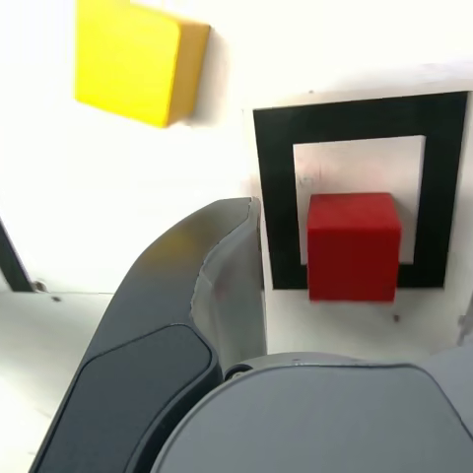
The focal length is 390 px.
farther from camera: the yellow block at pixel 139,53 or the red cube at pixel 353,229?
The red cube
